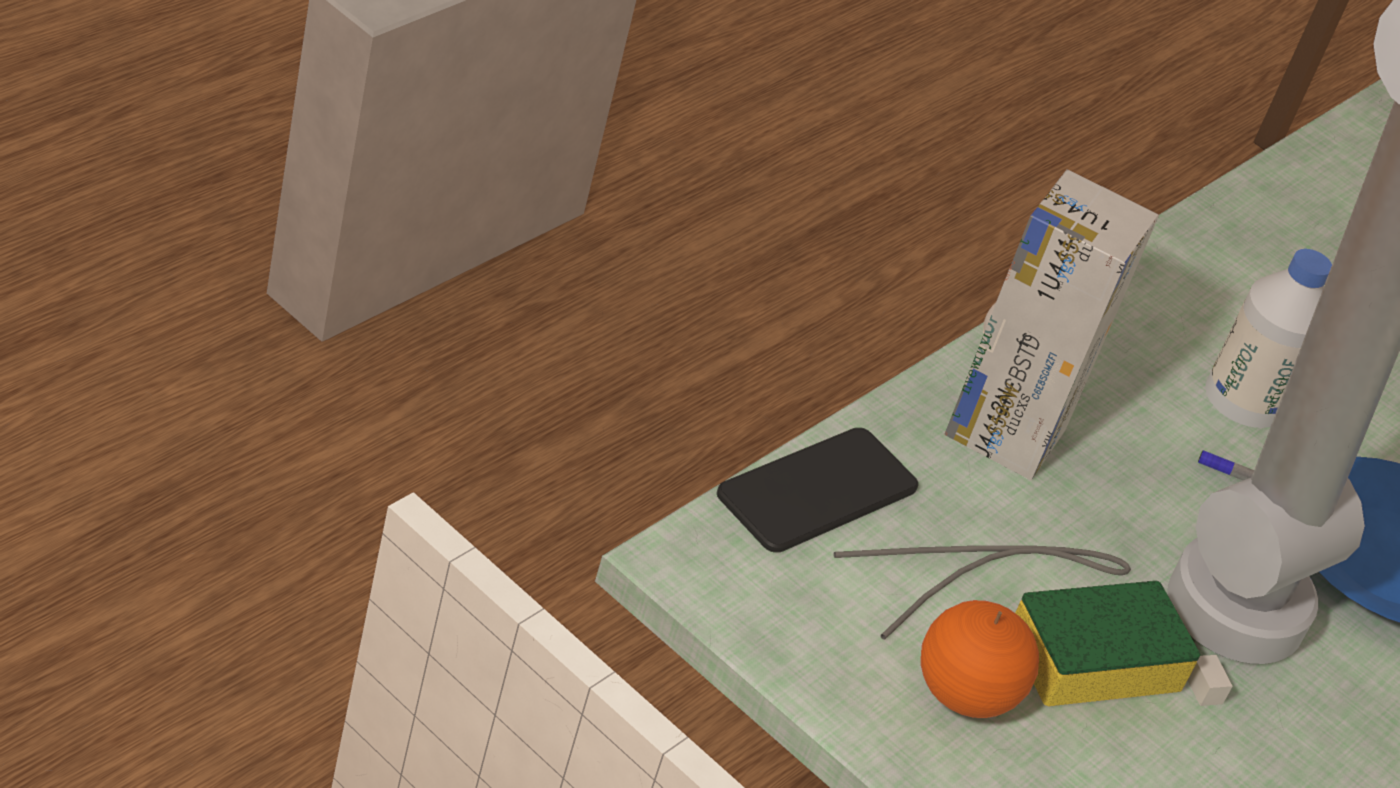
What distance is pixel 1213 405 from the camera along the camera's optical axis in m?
2.044

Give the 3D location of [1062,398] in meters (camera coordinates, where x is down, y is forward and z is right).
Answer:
(0.003, 1.878, 0.259)

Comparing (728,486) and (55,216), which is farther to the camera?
(55,216)

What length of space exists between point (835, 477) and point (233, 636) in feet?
3.739

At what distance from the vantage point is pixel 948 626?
1.718 metres

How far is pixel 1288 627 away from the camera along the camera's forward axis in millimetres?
1828

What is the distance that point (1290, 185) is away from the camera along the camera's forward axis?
2.288 m

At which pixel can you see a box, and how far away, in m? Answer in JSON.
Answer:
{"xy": [1050, 322], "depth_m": 1.847}

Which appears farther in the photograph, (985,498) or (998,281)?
(998,281)

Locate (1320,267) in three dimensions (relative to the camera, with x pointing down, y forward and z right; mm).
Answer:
(-95, 1962, 464)

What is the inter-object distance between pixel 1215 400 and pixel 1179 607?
0.248 metres

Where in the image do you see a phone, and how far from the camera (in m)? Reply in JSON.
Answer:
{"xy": [817, 489], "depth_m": 1.864}

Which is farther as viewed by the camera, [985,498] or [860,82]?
[860,82]

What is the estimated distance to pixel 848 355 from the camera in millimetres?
3390

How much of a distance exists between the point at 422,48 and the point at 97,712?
32.41 inches

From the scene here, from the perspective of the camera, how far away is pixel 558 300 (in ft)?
10.967

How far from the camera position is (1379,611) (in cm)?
188.2

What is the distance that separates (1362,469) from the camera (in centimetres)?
200.0

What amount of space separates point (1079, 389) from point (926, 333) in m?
1.530
